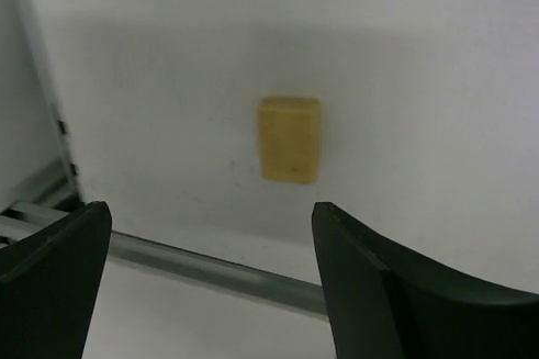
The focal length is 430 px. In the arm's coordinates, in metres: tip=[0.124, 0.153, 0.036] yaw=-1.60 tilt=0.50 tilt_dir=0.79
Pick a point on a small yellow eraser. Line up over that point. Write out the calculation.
Small yellow eraser: pixel (288, 120)
Where the gripper would land: (252, 149)
Offset right in the picture ≈ 0.017 m
Offset up in the picture ≈ 0.023 m
Picture right, in the arm's axes = (cos(yaw), sin(yaw)) = (cos(-1.60), sin(-1.60)) = (-0.029, -1.000)
Picture up, in the arm's axes = (-sin(yaw), cos(yaw)) = (1.000, -0.029)
Move = offset right * picture right + offset up * picture up = 0.017 * (-0.029, -1.000) + 0.023 * (1.000, -0.029) = (0.023, -0.018) m
Target = tip + move = (0.124, 0.153) + (0.023, -0.018) = (0.147, 0.135) m
Distance to move = sqrt(0.023^2 + (-0.018)^2) = 0.029 m
Already lined up (within 0.02 m)? 0.029 >= 0.02, so no
